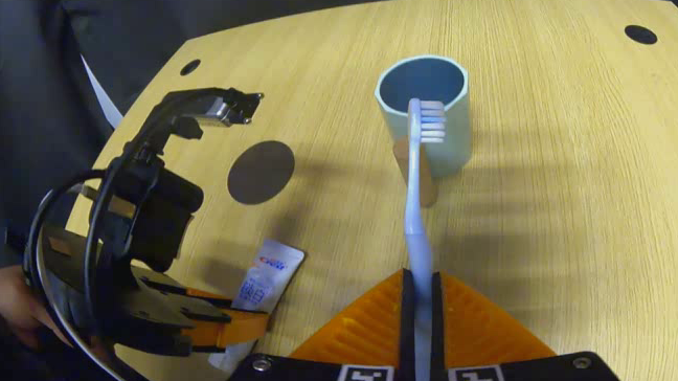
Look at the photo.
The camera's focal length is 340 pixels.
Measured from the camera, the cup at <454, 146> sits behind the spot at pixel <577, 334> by 7.7 centimetres.
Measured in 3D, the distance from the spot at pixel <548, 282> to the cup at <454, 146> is 14.3 centimetres.
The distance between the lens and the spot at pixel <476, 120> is 30.0 centimetres.
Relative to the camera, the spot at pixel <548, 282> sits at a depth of 20.4 centimetres.
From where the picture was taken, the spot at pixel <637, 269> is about 17.2 centimetres away.
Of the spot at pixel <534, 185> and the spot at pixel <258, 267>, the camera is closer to the spot at pixel <534, 185>.
